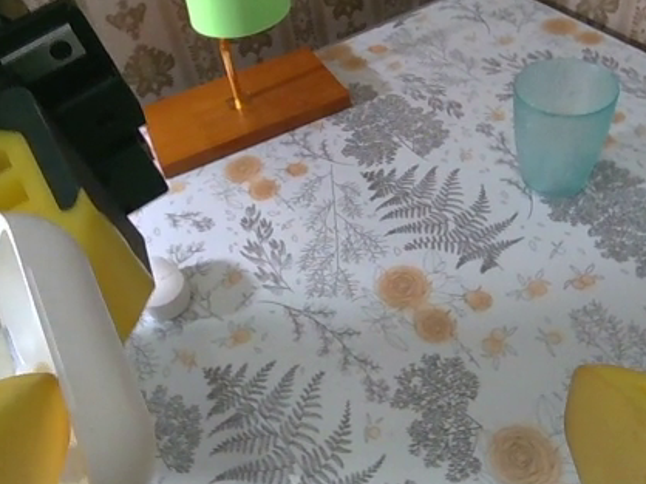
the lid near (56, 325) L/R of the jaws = left
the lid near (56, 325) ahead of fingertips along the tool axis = 0.007 metres
